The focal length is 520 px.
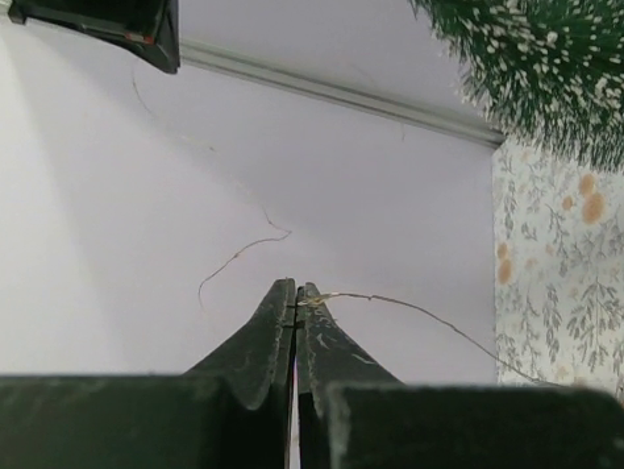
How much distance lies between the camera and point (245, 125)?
86.8cm

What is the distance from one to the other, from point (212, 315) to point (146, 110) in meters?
0.366

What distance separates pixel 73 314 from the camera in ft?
2.223

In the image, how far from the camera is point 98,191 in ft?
2.495

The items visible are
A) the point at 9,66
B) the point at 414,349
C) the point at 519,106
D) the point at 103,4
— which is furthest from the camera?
the point at 9,66

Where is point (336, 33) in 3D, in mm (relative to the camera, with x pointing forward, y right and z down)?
(823, 39, -324)

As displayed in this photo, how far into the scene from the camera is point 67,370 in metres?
0.647

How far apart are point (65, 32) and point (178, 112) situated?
249mm

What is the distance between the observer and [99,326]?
2.227 ft

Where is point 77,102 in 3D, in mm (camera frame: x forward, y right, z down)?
(818, -381, -215)

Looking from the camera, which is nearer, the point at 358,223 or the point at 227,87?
the point at 358,223

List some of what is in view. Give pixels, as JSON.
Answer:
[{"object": "thin wire", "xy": [386, 298]}]

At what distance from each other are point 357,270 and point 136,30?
53.4 centimetres

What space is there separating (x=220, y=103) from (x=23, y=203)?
1.147 ft

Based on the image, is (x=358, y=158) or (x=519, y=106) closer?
(x=519, y=106)

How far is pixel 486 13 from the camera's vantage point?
0.152 metres

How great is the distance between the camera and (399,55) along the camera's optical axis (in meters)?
0.845

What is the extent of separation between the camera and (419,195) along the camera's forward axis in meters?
0.886
